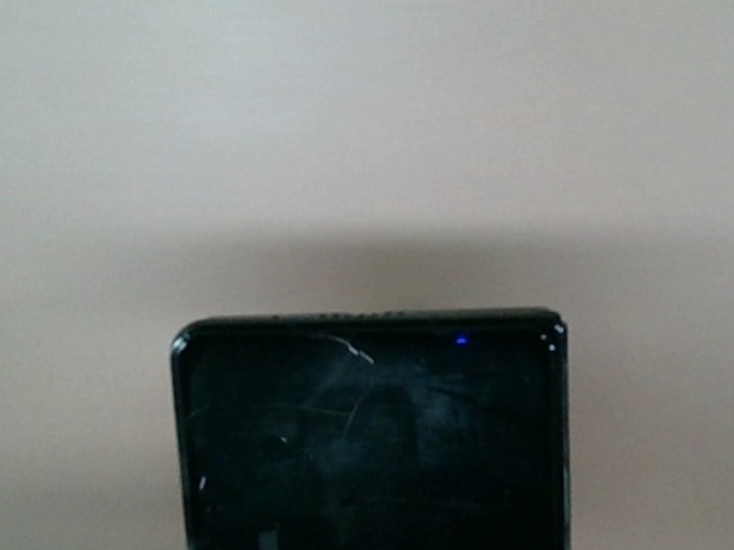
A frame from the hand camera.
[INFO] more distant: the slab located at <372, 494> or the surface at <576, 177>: The surface at <576, 177>
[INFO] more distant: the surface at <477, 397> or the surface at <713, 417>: The surface at <713, 417>
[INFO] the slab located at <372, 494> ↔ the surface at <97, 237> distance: 19 centimeters
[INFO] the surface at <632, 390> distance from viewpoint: 30 centimeters
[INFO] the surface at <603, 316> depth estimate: 30 centimeters
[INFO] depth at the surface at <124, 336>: 29 centimeters
